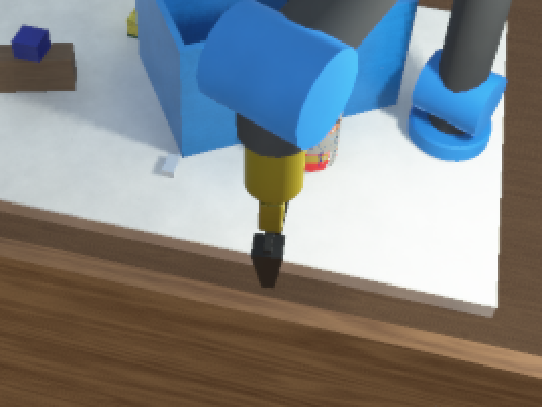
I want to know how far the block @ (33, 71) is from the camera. 1.4m
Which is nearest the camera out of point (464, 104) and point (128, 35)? Point (464, 104)
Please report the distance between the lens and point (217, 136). 1.4m
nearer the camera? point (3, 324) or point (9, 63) Point (3, 324)
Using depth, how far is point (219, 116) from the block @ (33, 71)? 0.3m
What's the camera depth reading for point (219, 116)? 1.3m
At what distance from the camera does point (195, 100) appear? 1.3m
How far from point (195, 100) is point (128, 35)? 0.3m
